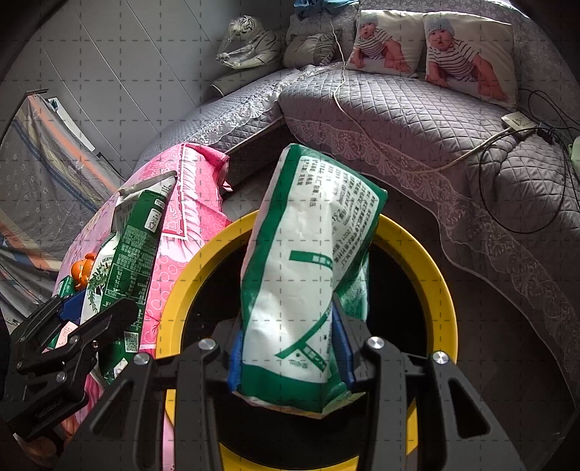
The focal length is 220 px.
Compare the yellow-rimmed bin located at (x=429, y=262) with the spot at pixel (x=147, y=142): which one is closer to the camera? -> the yellow-rimmed bin located at (x=429, y=262)
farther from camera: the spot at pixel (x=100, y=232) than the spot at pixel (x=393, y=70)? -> no
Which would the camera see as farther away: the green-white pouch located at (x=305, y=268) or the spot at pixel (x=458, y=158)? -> the spot at pixel (x=458, y=158)
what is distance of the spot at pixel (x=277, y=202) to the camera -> 12.0 centimetres
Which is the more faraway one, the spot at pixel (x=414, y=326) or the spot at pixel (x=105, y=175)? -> the spot at pixel (x=105, y=175)
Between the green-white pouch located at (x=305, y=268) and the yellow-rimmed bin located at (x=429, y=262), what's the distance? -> 10.5 centimetres
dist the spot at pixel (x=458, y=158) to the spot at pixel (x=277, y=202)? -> 43.7 centimetres
